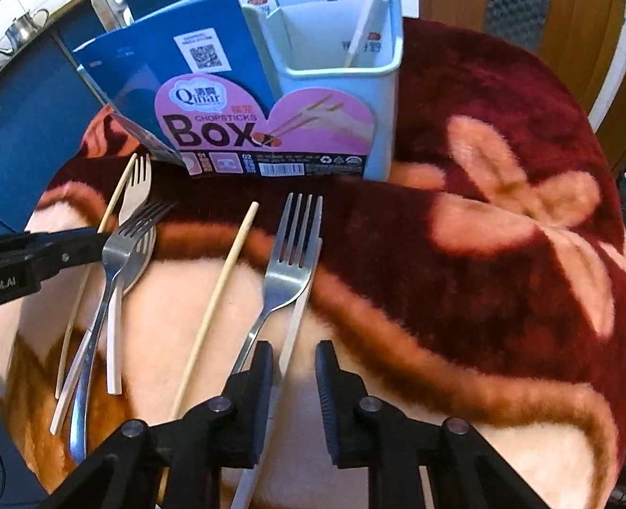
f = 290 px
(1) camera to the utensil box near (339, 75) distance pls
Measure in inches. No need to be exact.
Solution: Around 4 in.
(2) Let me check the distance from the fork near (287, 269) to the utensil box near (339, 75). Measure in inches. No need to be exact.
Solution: Around 4 in.
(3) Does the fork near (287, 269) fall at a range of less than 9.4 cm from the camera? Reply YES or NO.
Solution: NO.
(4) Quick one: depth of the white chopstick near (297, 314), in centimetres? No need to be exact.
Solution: Around 13 cm.
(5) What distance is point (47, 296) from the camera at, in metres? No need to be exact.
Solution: Around 0.16 m.
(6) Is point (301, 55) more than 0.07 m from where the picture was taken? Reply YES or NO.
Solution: YES.
